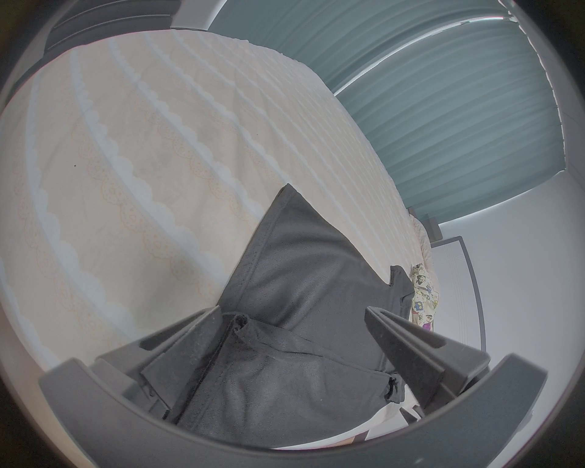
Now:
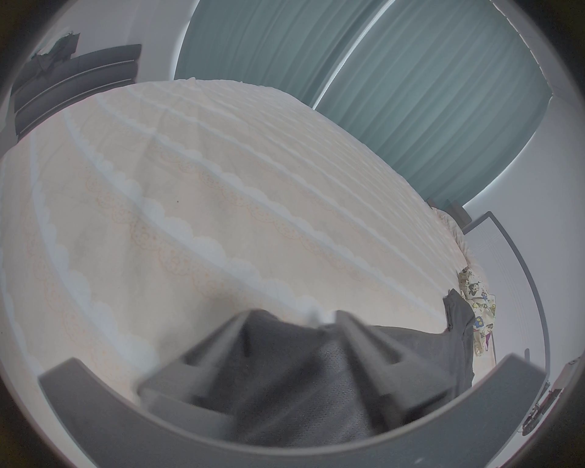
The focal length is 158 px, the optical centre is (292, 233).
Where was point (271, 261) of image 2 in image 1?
[297, 180]
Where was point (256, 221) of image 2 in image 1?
[292, 159]
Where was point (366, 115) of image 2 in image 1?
[379, 116]
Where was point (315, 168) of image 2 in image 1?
[325, 145]
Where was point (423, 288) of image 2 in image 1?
[376, 246]
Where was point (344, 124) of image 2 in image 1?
[357, 117]
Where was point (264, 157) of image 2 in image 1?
[297, 127]
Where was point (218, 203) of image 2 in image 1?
[275, 144]
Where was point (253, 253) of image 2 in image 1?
[290, 173]
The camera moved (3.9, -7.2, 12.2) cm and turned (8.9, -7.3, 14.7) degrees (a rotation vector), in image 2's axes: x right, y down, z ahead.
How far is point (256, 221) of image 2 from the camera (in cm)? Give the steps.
Same point in image 1: (292, 159)
Lens distortion: small
Corrected for the turn = (292, 159) rotated by (-8.9, 7.3, -14.7) degrees = (297, 187)
Parallax in x = 297 − 256 = 41 px
Pixels from centre = 297 − 292 = 5 px
Depth = (focal length × move right − pixels from centre × move ahead) / parallax = (158 × 3.9 − 5 × 12.2) / 41 = (616.2 − 61) / 41 = 555.2 / 41 = 13.5 cm
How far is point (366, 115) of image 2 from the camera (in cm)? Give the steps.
Same point in image 1: (379, 116)
Lens distortion: too large to triangulate
Depth by eye ≈ 102.1 cm
